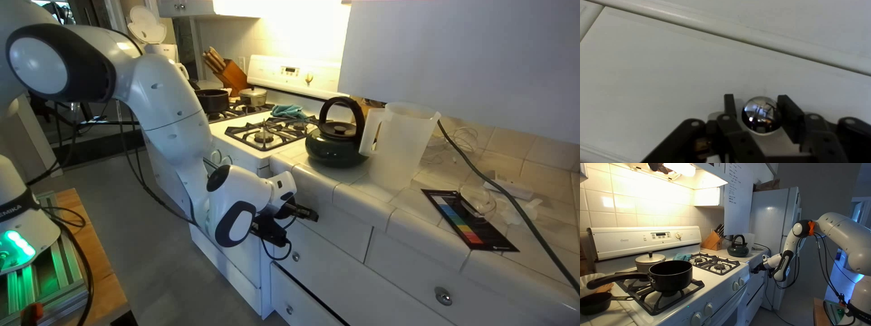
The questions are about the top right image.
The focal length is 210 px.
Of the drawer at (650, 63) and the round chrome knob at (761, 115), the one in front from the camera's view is the round chrome knob.
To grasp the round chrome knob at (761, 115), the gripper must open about 0.028 meters.
